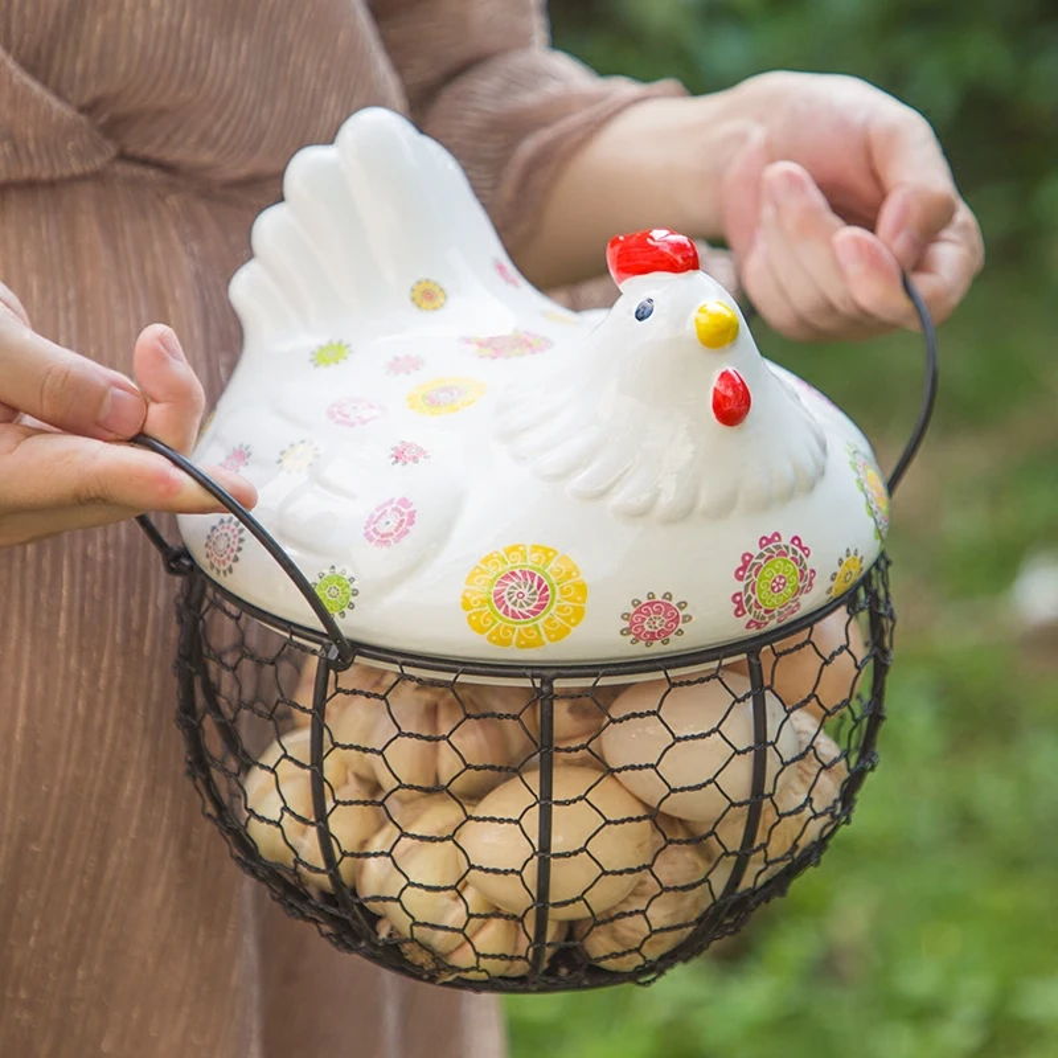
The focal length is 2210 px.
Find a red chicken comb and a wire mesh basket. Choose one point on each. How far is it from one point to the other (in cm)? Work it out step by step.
Red chicken comb: pixel (650, 254), depth ≈ 64.5 cm
Wire mesh basket: pixel (527, 776), depth ≈ 65.8 cm
Offset in the image plane ≈ 15.8 cm
Depth offset = 65.8 - 64.5 = 1.3 cm
Distance = √(offset in the image plane² + depth offset²) = √(15.8² + 1.3²) = 15.9 cm
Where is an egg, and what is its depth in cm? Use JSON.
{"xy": [693, 745], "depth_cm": 65.0}
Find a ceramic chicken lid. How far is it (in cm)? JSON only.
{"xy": [513, 433], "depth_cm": 64.8}
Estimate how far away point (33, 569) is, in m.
0.716
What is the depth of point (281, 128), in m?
0.779
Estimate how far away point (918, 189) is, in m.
0.771
